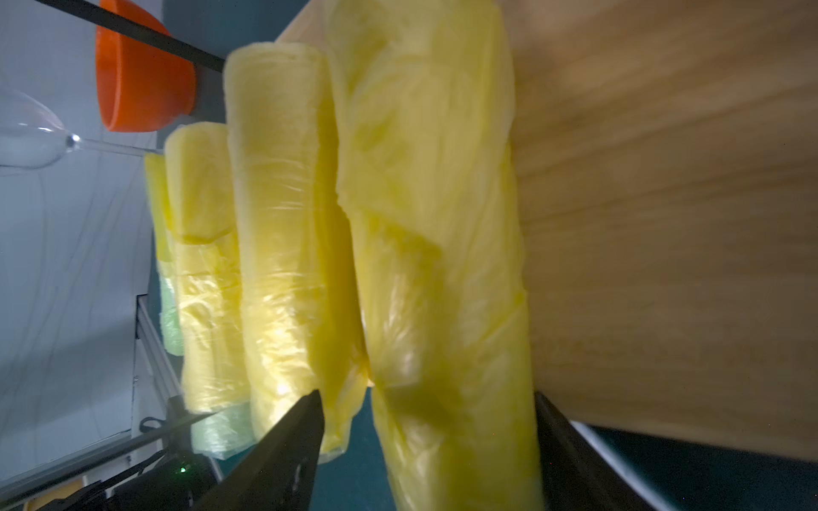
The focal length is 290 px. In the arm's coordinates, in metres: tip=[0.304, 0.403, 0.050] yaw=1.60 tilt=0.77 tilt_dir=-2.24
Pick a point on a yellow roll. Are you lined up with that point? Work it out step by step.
Yellow roll: pixel (442, 265)
Going straight down, the gripper lands at: (415, 414)
Error right in the picture ≈ 0.019 m
Error up in the picture ≈ 0.047 m
Picture right, in the arm's axes = (cos(yaw), sin(yaw)) = (cos(1.60), sin(1.60)) = (-0.029, 1.000)
Picture up, in the arm's axes = (-sin(yaw), cos(yaw)) = (-1.000, -0.029)
Move = error right × picture right + error up × picture up = 0.019 × (-0.029, 1.000) + 0.047 × (-1.000, -0.029) = (-0.048, 0.018) m
New position = tip + move = (0.304, 0.403) + (-0.048, 0.018) = (0.256, 0.421) m
Distance to move = √((-0.048)² + 0.018²) = 0.051 m
Lined up (within 0.02 m)? 0.051 ≥ 0.02, so no
